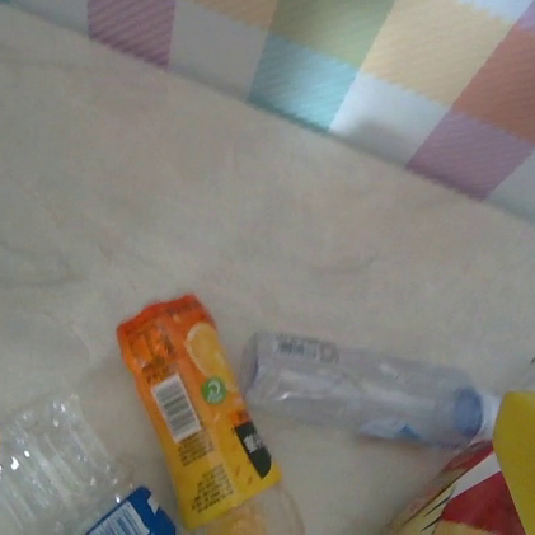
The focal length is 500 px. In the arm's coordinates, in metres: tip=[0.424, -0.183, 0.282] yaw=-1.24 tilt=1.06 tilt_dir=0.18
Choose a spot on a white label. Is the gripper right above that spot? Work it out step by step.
White label: at (169, 394)
Where the gripper would land: (142, 509)
Gap right in the image ~ 0.010 m
Gap up in the image ~ 0.059 m
Image right, in the arm's axes = (cos(yaw), sin(yaw)) = (cos(-1.24), sin(-1.24)) = (0.325, -0.946)
Image up, in the arm's axes = (-sin(yaw), cos(yaw)) = (0.946, 0.325)
Move = gap right * image right + gap up * image up = 0.010 * (0.325, -0.946) + 0.059 * (0.946, 0.325) = (0.059, 0.010) m
New position = tip + move = (0.424, -0.183) + (0.059, 0.010) = (0.483, -0.173) m
Length of the move = sqrt(0.059**2 + 0.010**2) = 0.060 m
Lined up (within 0.02 m)? 0.060 >= 0.02, so no
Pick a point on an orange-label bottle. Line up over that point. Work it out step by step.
Orange-label bottle: at (220, 464)
Where the gripper would land: (142, 509)
Gap right in the image ~ 0.039 m
Gap up in the image ~ 0.022 m
Image right, in the arm's axes = (cos(yaw), sin(yaw)) = (cos(-1.24), sin(-1.24)) = (0.325, -0.946)
Image up, in the arm's axes = (-sin(yaw), cos(yaw)) = (0.946, 0.325)
Move = gap right * image right + gap up * image up = 0.039 * (0.325, -0.946) + 0.022 * (0.946, 0.325) = (0.033, -0.030) m
New position = tip + move = (0.424, -0.183) + (0.033, -0.030) = (0.457, -0.213) m
Length of the move = sqrt(0.033**2 + (-0.030)**2) = 0.045 m
Lined up to begin with (within 0.02 m)? 0.045 >= 0.02, so no
